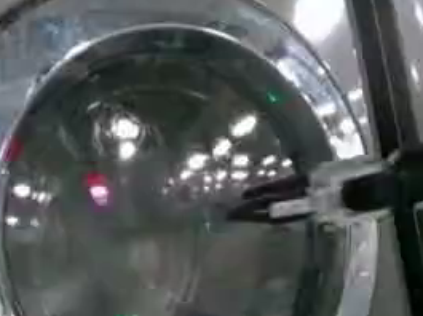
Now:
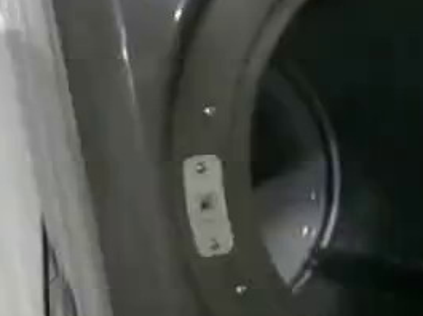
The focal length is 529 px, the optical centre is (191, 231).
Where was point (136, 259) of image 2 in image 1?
out of view
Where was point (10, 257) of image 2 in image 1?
out of view
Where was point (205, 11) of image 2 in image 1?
out of view
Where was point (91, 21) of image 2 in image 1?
out of view
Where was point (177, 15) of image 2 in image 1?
out of view
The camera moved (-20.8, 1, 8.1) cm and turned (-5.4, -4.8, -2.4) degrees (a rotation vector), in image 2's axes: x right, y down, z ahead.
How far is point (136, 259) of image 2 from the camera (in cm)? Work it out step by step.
In image 1: out of view, so can't triangulate
Estimated depth ≈ 43.3 cm
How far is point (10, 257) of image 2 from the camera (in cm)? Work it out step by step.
In image 1: out of view, so can't triangulate
Estimated depth ≈ 111.7 cm
